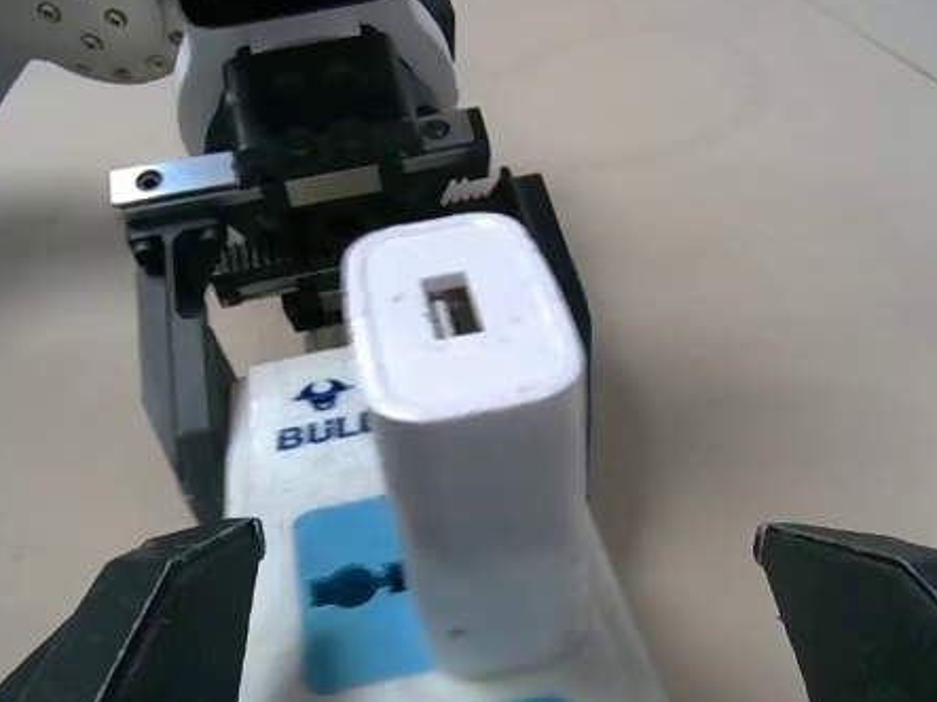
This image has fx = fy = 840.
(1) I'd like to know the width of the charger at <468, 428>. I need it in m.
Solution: 0.023 metres
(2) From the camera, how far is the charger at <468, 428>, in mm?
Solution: 89 millimetres
